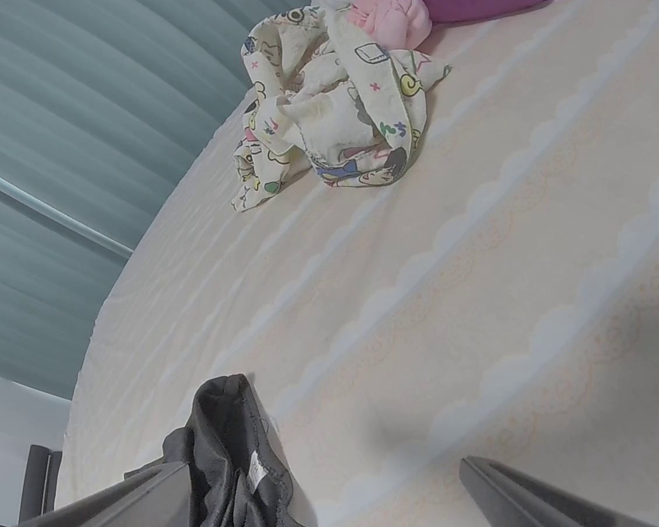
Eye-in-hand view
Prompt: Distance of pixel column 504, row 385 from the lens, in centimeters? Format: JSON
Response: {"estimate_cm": 10.7}

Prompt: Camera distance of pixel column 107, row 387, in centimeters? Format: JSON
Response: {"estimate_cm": 52.8}

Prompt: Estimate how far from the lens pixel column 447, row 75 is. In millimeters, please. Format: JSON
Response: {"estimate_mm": 252}

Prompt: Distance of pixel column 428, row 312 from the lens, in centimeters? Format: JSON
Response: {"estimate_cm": 15.0}

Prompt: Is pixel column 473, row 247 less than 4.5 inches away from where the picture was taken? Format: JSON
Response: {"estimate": false}

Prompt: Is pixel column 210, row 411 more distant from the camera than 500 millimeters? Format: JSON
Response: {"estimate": false}

